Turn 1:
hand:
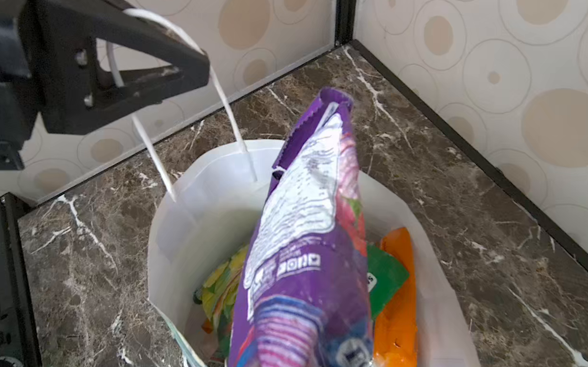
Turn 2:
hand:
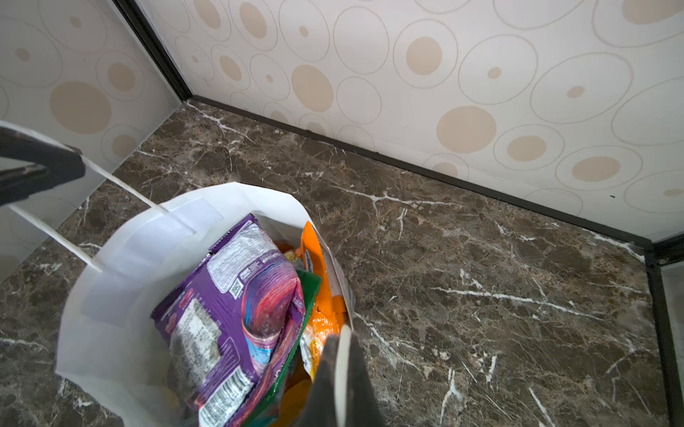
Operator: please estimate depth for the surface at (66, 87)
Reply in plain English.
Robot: It's roughly 0.504 m from the lens.
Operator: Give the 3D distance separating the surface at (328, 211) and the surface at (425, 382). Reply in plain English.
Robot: It's about 0.320 m.
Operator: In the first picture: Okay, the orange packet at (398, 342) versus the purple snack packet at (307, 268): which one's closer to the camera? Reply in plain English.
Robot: the purple snack packet
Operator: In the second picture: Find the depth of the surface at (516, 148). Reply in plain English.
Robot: Roughly 0.449 m from the viewpoint.
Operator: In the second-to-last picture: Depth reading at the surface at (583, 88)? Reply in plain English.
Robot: 0.402 m or so.
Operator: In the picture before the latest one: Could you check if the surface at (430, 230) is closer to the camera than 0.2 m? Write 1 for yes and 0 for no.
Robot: 0
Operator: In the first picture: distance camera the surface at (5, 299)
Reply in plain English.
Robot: Depth: 0.465 m.
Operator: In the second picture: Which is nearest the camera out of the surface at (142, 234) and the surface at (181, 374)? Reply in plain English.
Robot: The surface at (181, 374) is in front.
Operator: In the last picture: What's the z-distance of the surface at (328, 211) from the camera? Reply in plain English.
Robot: About 0.504 m.
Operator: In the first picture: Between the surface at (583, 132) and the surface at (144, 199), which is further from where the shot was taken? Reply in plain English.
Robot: That would be the surface at (144, 199).
